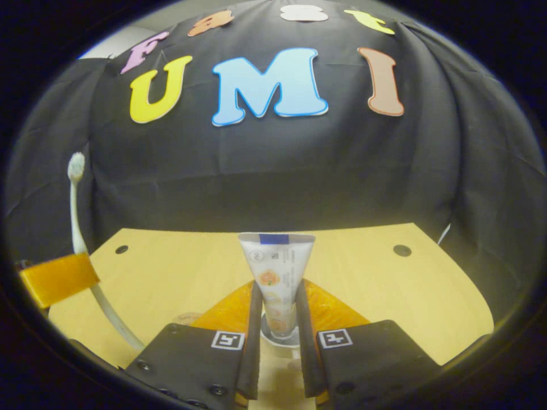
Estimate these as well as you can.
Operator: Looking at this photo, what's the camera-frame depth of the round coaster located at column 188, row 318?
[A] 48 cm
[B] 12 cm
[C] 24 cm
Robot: [C]
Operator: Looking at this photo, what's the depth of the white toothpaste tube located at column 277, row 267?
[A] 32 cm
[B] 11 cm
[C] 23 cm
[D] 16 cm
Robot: [B]
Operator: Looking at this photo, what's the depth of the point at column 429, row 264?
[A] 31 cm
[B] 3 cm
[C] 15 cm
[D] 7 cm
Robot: [A]
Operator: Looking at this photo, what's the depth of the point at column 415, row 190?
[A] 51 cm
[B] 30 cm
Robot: [A]
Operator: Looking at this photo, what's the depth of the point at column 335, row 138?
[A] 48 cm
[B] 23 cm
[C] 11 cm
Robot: [A]
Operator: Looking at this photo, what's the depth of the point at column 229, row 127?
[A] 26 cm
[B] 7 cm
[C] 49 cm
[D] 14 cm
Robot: [C]
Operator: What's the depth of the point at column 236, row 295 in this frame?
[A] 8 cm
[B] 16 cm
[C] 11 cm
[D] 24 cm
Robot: [C]
